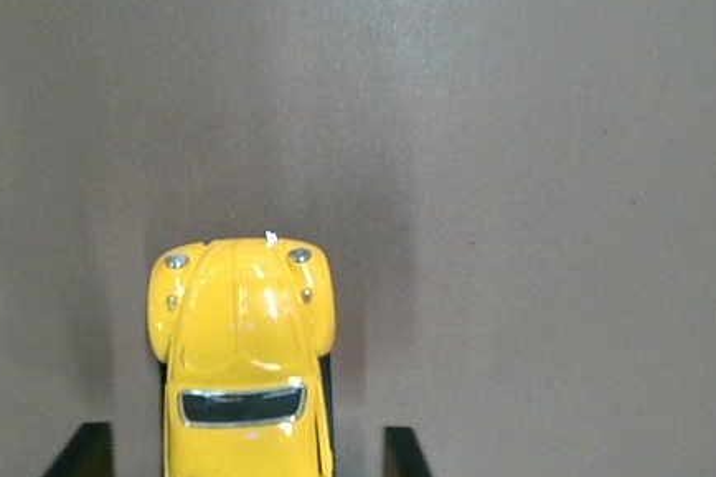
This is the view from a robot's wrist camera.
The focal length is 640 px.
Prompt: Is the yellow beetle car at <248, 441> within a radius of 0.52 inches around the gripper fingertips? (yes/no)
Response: no

